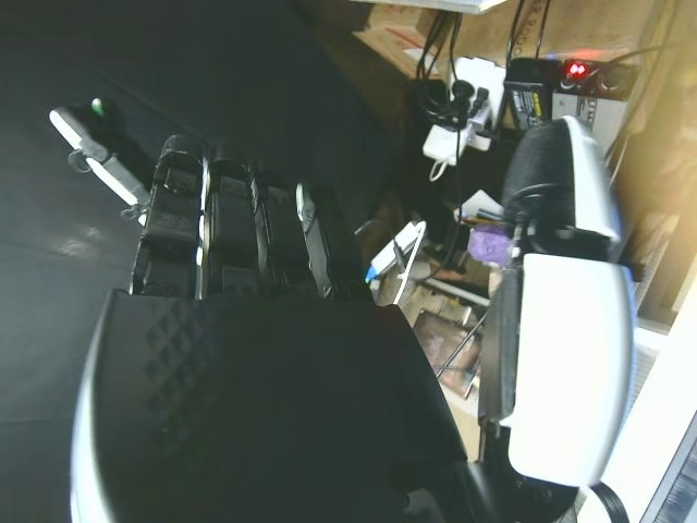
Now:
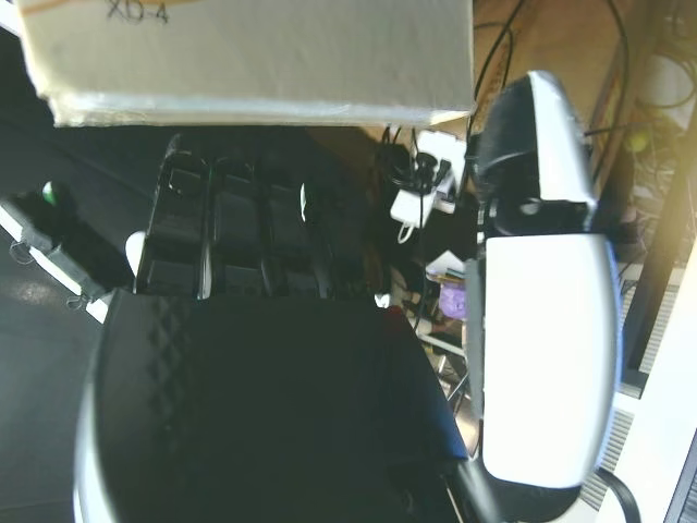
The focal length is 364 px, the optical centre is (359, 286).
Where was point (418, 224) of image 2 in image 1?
[452, 161]
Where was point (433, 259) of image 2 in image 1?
[464, 201]
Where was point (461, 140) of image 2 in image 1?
[500, 65]
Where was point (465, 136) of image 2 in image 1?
[505, 61]
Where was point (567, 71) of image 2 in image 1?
out of view
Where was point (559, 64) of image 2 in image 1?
out of view
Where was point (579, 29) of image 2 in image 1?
out of view
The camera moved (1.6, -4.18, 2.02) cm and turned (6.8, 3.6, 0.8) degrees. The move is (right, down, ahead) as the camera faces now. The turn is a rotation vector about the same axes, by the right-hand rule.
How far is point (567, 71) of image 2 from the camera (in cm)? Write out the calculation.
In image 1: out of view, so can't triangulate
Depth ≈ 50.3 cm
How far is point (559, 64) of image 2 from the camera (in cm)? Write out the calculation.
In image 1: out of view, so can't triangulate
Depth ≈ 50.9 cm
